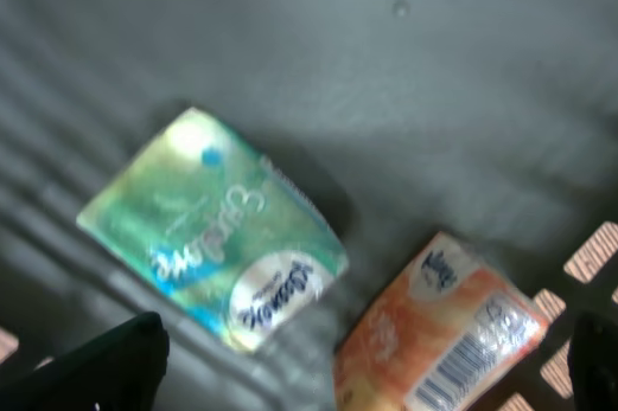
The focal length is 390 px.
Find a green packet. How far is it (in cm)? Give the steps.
Position in the image: (202, 217)
Edge pixels: (137, 158), (297, 309)
Apparent size = sqrt((297 - 137)^2 + (309 - 158)^2) = 220 px
Physical size ≈ 7.2 cm
Depth = focal length * physical size / apparent size = 390 * 7.2 / 220 = 12.8 cm
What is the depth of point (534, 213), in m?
0.17
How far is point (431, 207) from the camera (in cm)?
16.3
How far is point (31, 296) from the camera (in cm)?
14.6
